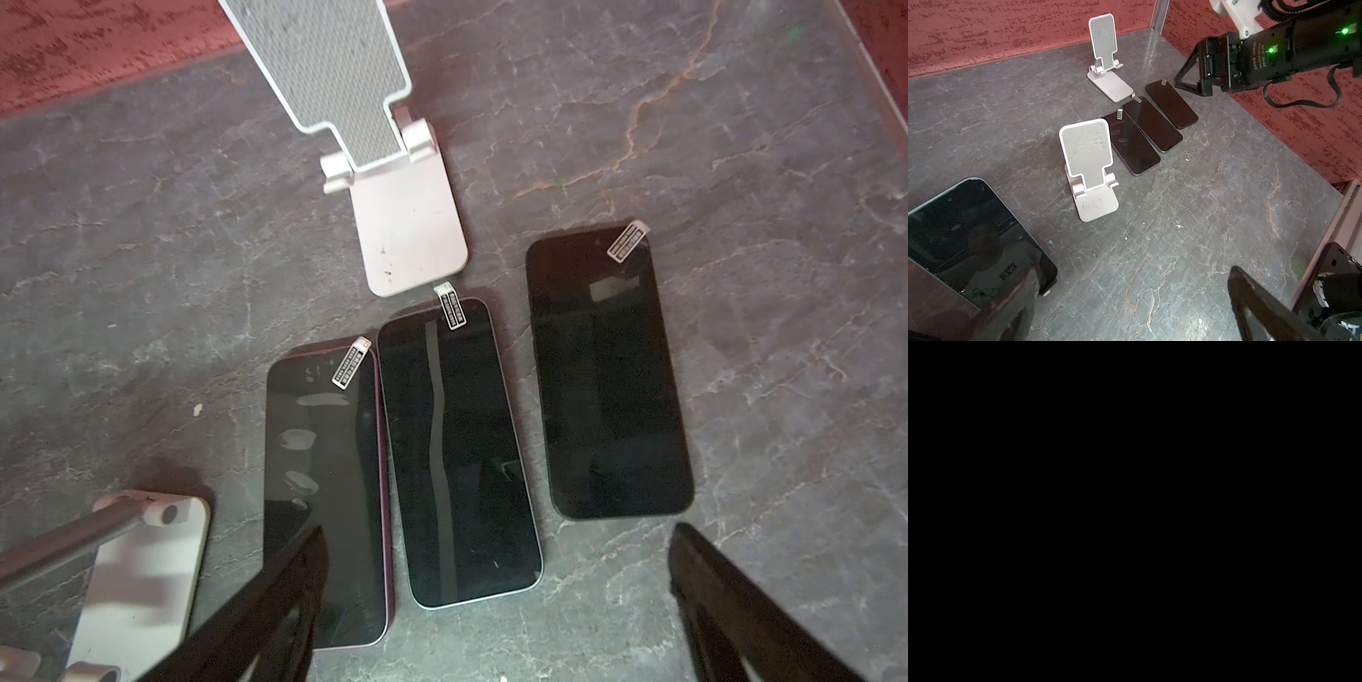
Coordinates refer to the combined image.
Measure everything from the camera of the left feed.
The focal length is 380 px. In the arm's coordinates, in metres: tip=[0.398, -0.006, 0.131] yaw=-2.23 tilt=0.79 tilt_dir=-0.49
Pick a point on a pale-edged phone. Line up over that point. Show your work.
Pale-edged phone: pixel (460, 453)
Where the gripper would land: (528, 509)
Error right in the picture ≈ -0.036 m
Error up in the picture ≈ 0.025 m
Picture right, in the arm's axes = (cos(yaw), sin(yaw)) = (cos(-2.23), sin(-2.23)) = (-0.612, -0.790)
Picture up, in the arm's axes = (-sin(yaw), cos(yaw)) = (0.790, -0.612)
Move = error right * picture right + error up * picture up = -0.036 * (-0.612, -0.790) + 0.025 * (0.790, -0.612) = (0.042, 0.013) m
New position = tip + move = (0.398, -0.006) + (0.042, 0.013) = (0.440, 0.007) m
Distance to move = sqrt(0.042^2 + 0.013^2) = 0.044 m
Already lined up (within 0.02 m)? 0.044 >= 0.02, so no
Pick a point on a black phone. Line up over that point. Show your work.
Black phone: pixel (607, 378)
Where the gripper would land: (528, 509)
Error right in the picture ≈ 0.045 m
Error up in the picture ≈ 0.063 m
Picture right, in the arm's axes = (cos(yaw), sin(yaw)) = (cos(-2.23), sin(-2.23)) = (-0.612, -0.790)
Picture up, in the arm's axes = (-sin(yaw), cos(yaw)) = (0.790, -0.612)
Move = error right * picture right + error up * picture up = 0.045 * (-0.612, -0.790) + 0.063 * (0.790, -0.612) = (0.022, -0.074) m
New position = tip + move = (0.398, -0.006) + (0.022, -0.074) = (0.420, -0.080) m
Distance to move = sqrt(0.022^2 + (-0.074)^2) = 0.077 m
Already lined up (within 0.02 m)? 0.077 >= 0.02, so no
